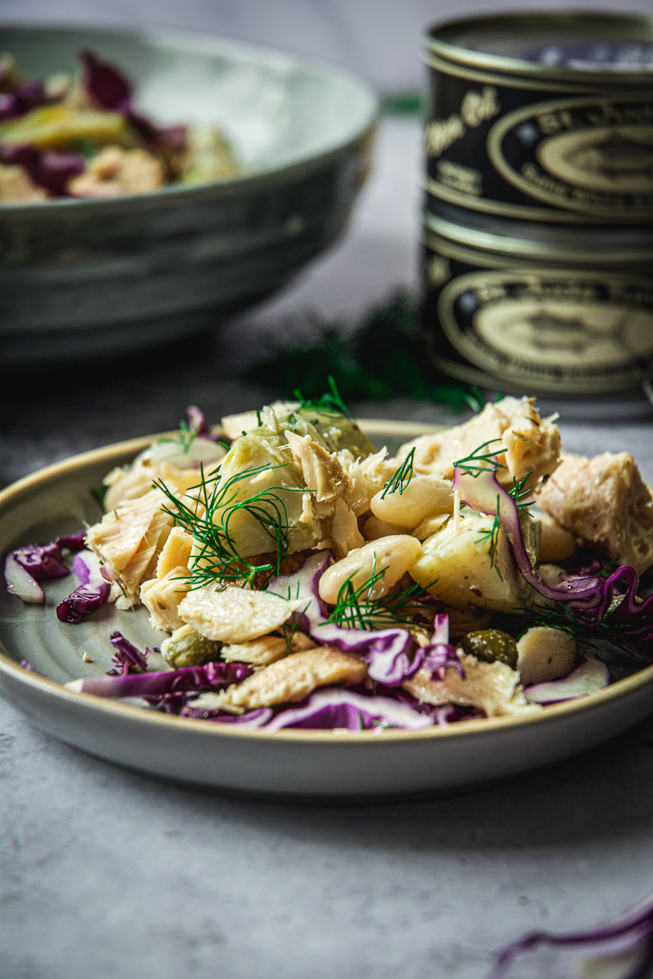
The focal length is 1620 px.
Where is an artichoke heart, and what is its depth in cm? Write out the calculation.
Position in the image: (264, 496)
Opposite edges: (249, 433), (289, 552)
Size in the image = sqrt((289 - 249)^2 + (552 - 433)^2) = 126 px
Real size ≈ 3.4 cm
Distance = focal length * real size / size in the image = 1620 * 3.4 / 126 = 43.7 cm
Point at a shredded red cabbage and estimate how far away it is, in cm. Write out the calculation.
Position in the image: (164, 680)
Opposite edges: (68, 688), (252, 673)
Size in the image = sqrt((252 - 68)^2 + (688 - 673)^2) = 185 px
Real size ≈ 4.7 cm
Distance = focal length * real size / size in the image = 1620 * 4.7 / 185 = 41.2 cm
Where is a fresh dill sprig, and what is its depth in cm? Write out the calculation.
Position in the image: (219, 529)
Opposite edges: (191, 587), (283, 463)
Size in the image = sqrt((283 - 191)^2 + (587 - 463)^2) = 154 px
Real size ≈ 4.2 cm
Distance = focal length * real size / size in the image = 1620 * 4.2 / 154 = 44.2 cm
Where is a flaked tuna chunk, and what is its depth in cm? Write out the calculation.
Position in the image: (509, 443)
Opposite edges: (398, 452), (558, 436)
Size in the image = sqrt((558 - 398)^2 + (452 - 436)^2) = 161 px
Real size ≈ 4.7 cm
Distance = focal length * real size / size in the image = 1620 * 4.7 / 161 = 47.3 cm
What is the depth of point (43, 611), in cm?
45.6
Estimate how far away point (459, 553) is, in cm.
42.3
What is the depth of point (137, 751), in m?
0.394
